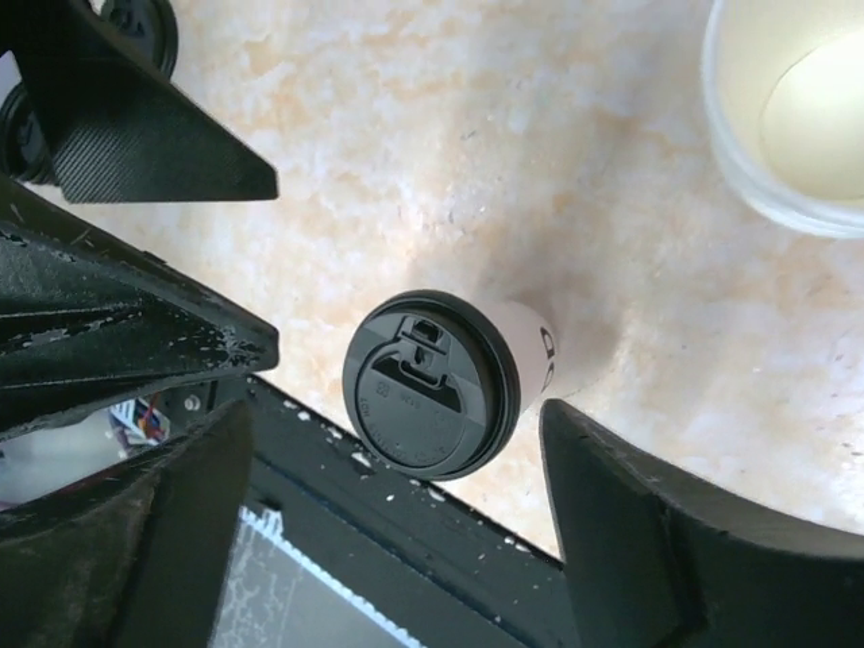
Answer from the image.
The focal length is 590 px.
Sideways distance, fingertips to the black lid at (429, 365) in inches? right 0.5
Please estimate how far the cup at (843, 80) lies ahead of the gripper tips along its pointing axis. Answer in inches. 5.6
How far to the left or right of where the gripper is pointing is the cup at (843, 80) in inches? right 6.9
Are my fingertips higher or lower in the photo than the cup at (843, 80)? lower
